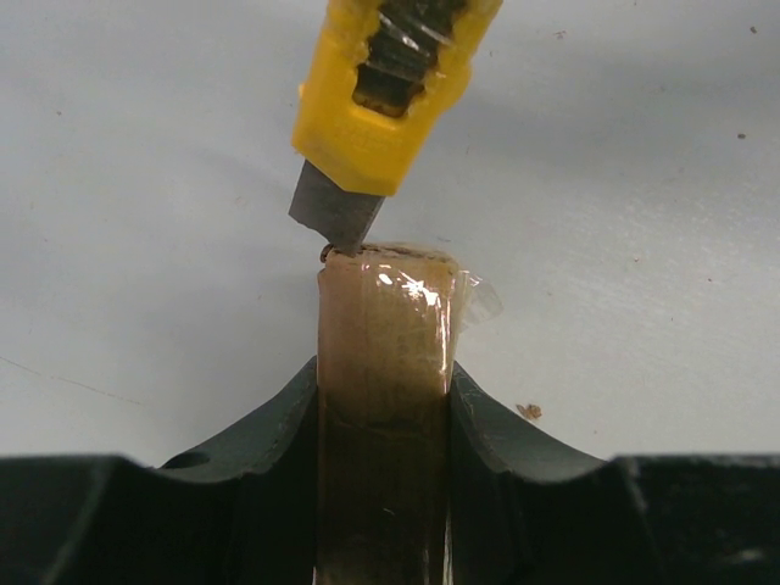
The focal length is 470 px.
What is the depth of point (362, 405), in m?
0.107
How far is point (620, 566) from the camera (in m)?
0.041
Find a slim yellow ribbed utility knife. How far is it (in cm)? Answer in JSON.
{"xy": [391, 66], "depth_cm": 8.3}
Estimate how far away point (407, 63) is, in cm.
8.2
